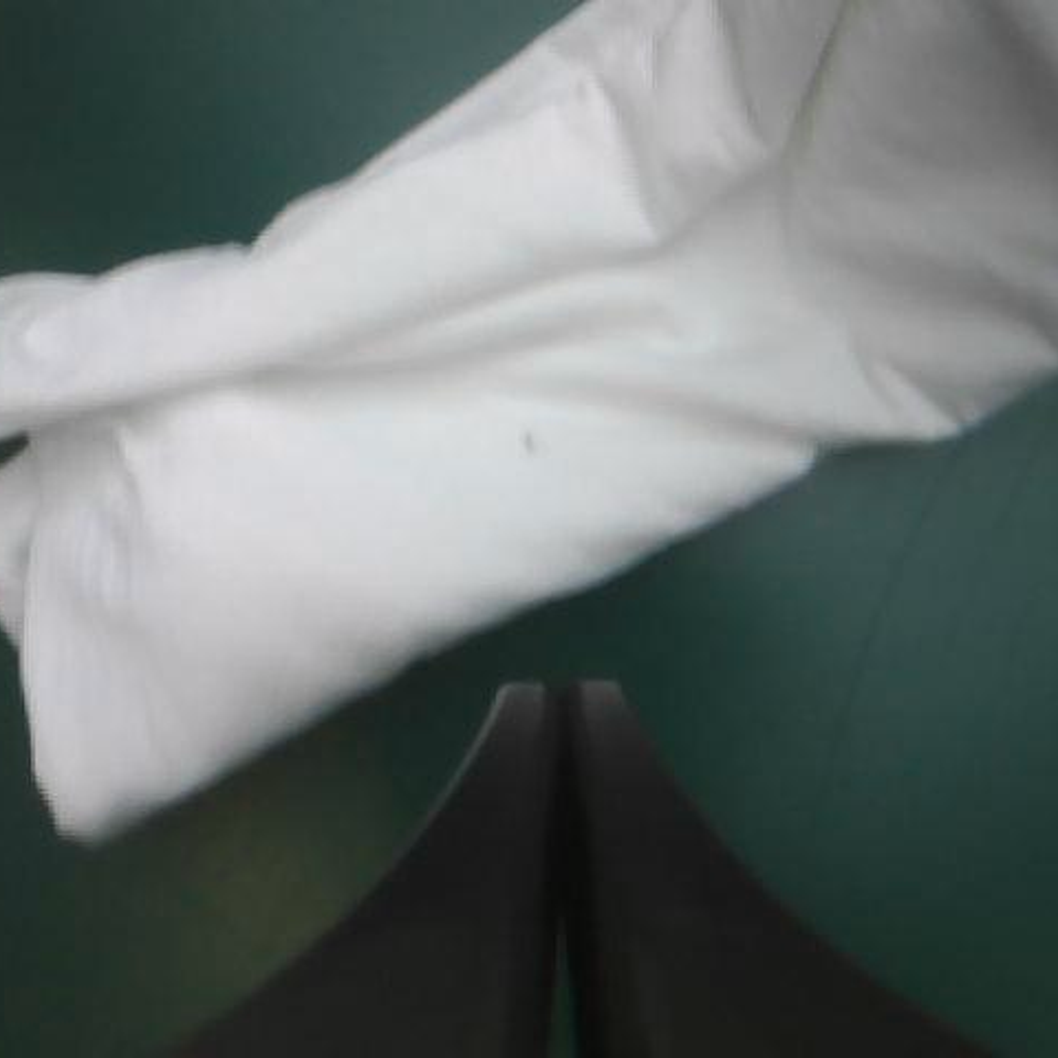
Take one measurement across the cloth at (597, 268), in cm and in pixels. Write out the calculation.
True size: about 12.5 cm
Opposite edges: (504, 67), (713, 519)
Size in pixels = sqrt((713 - 504)^2 + (519 - 67)^2) = 498 px
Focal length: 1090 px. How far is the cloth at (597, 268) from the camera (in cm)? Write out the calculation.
Depth = focal length * true size / size in pixels = 1090 * 12.5 / 498 = 27.4 cm
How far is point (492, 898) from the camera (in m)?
0.076
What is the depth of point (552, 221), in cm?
26.2
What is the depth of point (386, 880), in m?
0.079
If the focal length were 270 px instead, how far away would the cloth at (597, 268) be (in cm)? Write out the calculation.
Depth = focal length * true size / size in pixels = 270 * 12.5 / 498 = 6.8 cm
